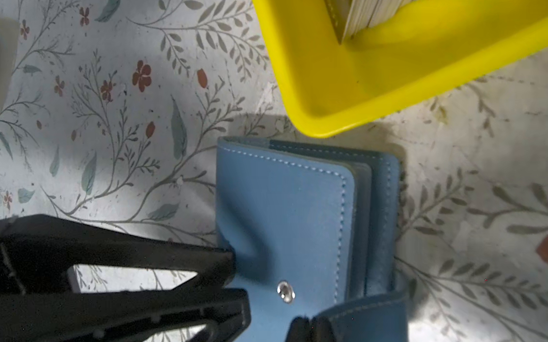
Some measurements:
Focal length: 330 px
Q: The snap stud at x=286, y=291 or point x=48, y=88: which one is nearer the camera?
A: the snap stud at x=286, y=291
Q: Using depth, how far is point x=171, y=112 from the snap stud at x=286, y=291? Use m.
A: 0.110 meters
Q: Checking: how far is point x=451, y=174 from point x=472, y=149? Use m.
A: 0.010 meters
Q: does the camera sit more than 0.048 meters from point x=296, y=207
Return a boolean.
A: true
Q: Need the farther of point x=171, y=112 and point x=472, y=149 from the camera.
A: point x=171, y=112
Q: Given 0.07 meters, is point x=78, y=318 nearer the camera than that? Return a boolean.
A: false
